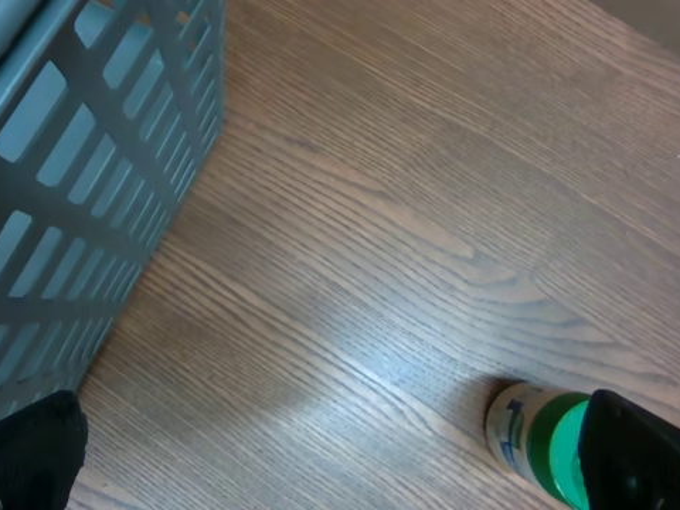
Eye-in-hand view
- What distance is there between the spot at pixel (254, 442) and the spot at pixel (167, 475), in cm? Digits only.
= 6.3
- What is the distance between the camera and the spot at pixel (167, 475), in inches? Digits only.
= 12.2
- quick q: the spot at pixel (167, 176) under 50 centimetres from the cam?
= Yes.
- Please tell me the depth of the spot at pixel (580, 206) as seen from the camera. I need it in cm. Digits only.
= 38.5
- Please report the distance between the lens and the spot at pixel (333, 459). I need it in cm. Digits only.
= 32.7
